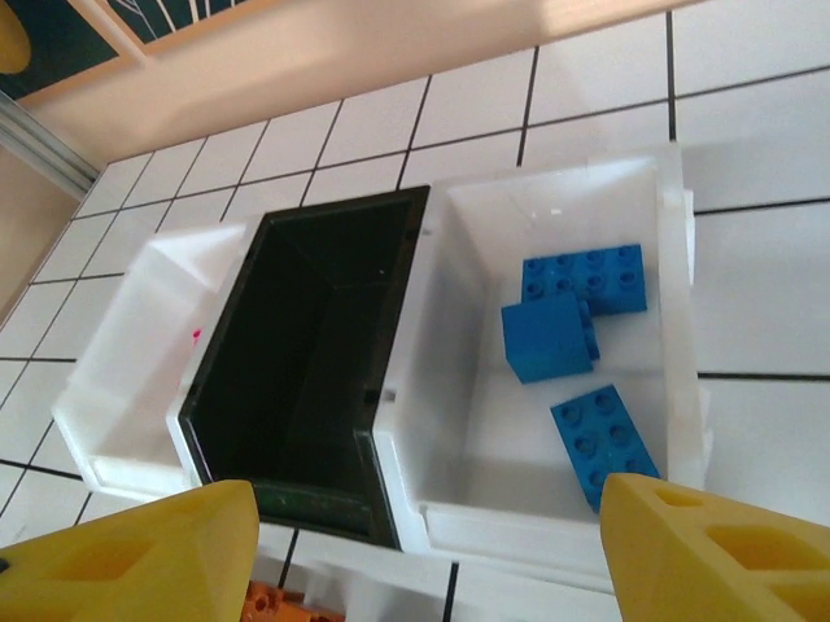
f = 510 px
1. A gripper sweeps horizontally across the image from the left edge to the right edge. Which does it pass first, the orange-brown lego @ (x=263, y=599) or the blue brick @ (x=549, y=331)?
the orange-brown lego
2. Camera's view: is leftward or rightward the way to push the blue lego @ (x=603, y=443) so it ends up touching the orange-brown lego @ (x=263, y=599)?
leftward
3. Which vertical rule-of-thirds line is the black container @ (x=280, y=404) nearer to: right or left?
left
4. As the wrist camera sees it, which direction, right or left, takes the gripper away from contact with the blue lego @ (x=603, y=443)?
left
